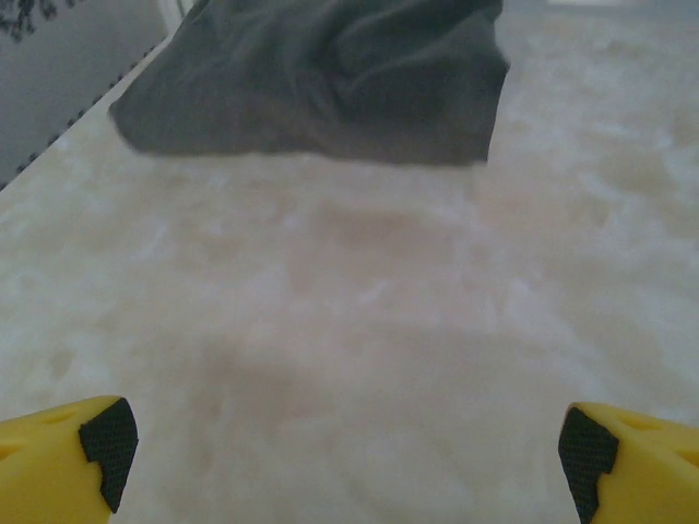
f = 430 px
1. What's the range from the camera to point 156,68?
It's 23.1cm away.
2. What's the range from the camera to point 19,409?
It's 16.6cm away.
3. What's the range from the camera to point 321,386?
It's 16.6cm away.
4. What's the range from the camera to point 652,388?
It's 15.8cm away.
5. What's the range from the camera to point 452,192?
It's 22.8cm away.
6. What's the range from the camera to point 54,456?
It's 7.1cm away.
